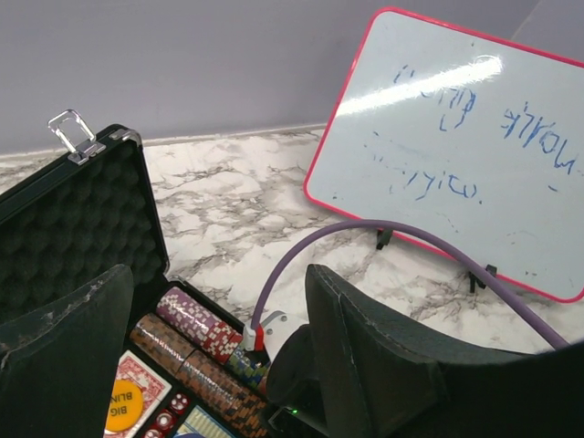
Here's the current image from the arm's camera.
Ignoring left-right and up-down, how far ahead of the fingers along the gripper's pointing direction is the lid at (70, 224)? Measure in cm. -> approximately 13.8 cm
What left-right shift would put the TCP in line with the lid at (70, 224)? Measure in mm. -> 138 mm left
